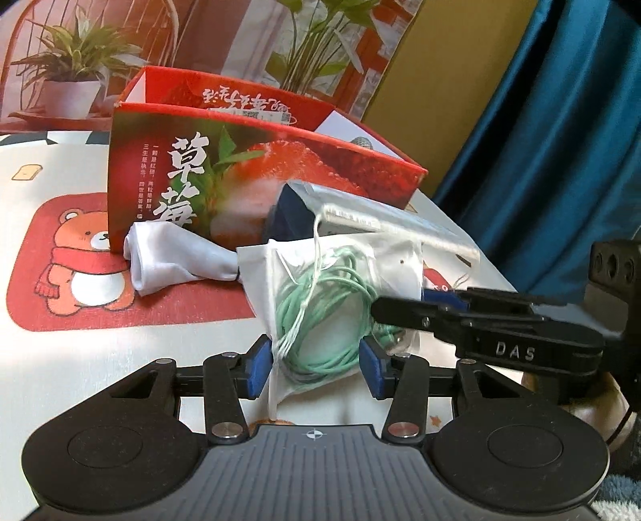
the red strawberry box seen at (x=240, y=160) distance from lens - 0.206 m.
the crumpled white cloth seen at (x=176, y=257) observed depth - 0.207 m.
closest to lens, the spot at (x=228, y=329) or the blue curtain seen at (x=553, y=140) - The spot at (x=228, y=329).
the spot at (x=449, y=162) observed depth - 0.794 m.
